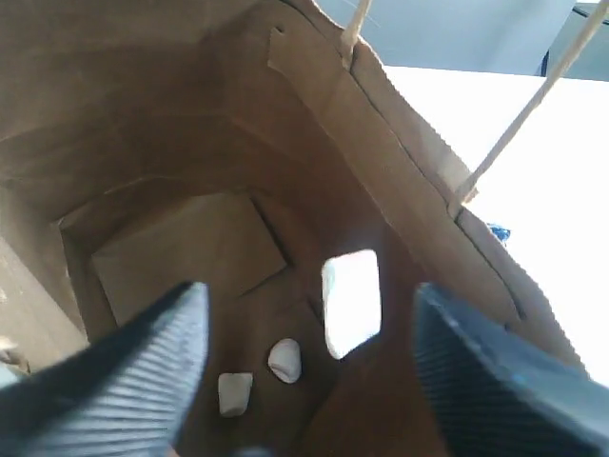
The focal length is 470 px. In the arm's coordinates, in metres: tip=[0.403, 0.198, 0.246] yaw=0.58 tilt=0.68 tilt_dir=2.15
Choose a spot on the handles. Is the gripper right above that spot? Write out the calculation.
Handles: pixel (547, 90)
Spot straight below the gripper: (295, 356)
Gap right in the image ≈ 0.057 m
Gap up in the image ≈ 0.060 m
Image right, in the arm's axes = (cos(yaw), sin(yaw)) = (cos(0.58), sin(0.58)) = (0.836, 0.548)
Image up, in the arm's axes = (-sin(yaw), cos(yaw)) = (-0.548, 0.836)
Move = gap right × image right + gap up × image up = 0.057 × (0.836, 0.548) + 0.060 × (-0.548, 0.836) = (0.015, 0.081) m
Goal = tip + move = (0.403, 0.198) + (0.015, 0.081) = (0.418, 0.279) m
Distance to move = √(0.015² + 0.081²) = 0.082 m
Lined up (within 0.02 m)? 0.082 ≥ 0.02, so no
